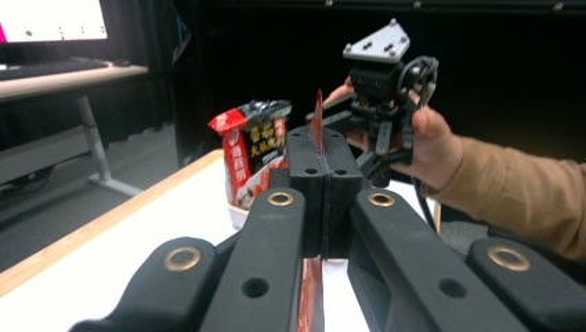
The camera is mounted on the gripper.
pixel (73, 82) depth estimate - 1.2 m
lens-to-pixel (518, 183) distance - 0.4 m
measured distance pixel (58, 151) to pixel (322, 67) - 1.5 m
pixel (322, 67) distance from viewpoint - 1.3 m
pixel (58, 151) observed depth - 1.6 m
